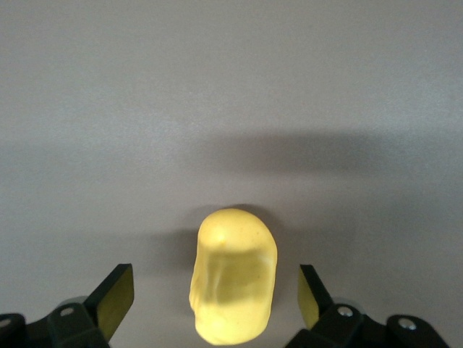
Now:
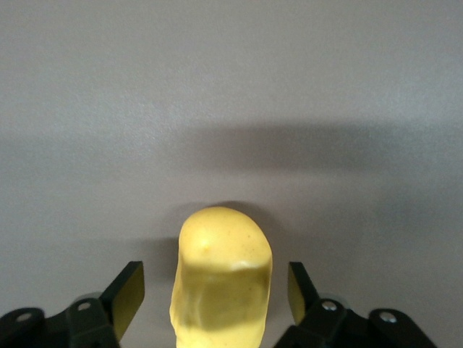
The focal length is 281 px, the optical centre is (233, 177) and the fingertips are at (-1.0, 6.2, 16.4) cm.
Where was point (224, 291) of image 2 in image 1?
[237, 278]
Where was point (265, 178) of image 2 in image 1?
[271, 184]
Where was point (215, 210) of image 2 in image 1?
[229, 211]
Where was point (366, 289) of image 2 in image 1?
[359, 282]
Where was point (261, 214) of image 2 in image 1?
[267, 215]
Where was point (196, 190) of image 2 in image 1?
[211, 194]
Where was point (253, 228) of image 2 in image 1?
[261, 226]
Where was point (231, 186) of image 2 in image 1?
[242, 191]
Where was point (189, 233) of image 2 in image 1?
[208, 230]
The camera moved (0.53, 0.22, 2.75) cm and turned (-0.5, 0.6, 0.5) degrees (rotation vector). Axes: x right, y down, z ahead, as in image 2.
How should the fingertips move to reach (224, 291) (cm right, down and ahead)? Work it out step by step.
In image 1: (237, 278)
Lens distortion: small
With the camera's turn undone = (237, 278) rotated by (0.5, -0.6, -0.5) degrees = (235, 275)
Parallax in y = 275 - 291 = -16 px
Pixels from centre = 275 - 177 = 98 px
Depth = (focal length × move down - pixels from centre × move ahead) / parallax = (281 × 0.22 - 98 × 2.75) / (-16) = (61.82 - 269.5) / (-16) = -207.68 / (-16) = 13.0 cm
Right of the camera = (x - centre x) × depth / focal length = (224 - 233) × 13.0 / 281 = -0.4 cm
Down from the camera = (y - centre y) × depth / focal length = (291 - 177) × 13.0 / 281 = 5.3 cm
Offset = (right, down, depth) - fingertips = (-0.4, 5.3, 13.0) - (-1.0, 6.2, 16.4) = (0.6, -0.9, -3.4) cm
Between the fingers? maybe
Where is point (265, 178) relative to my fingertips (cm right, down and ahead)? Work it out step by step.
In image 1: (271, 184)
Lens distortion: small
With the camera's turn undone = (271, 184) rotated by (0.5, -0.6, -0.5) degrees = (268, 181)
Parallax in x = 268 - 265 = 3 px, too small to triangulate
Estimated depth ≈ 17.2 cm
Right of the camera = (x - centre x) × depth / focal length = (265 - 233) × 17.2 / 281 = 2.0 cm
Down from the camera = (y - centre y) × depth / focal length = (178 - 177) × 17.2 / 281 = 0.1 cm
Offset = (right, down, depth) - fingertips = (2.0, 0.1, 17.2) - (-1.0, 6.2, 16.4) = (3.0, -6.1, 0.8) cm
Between the fingers? no
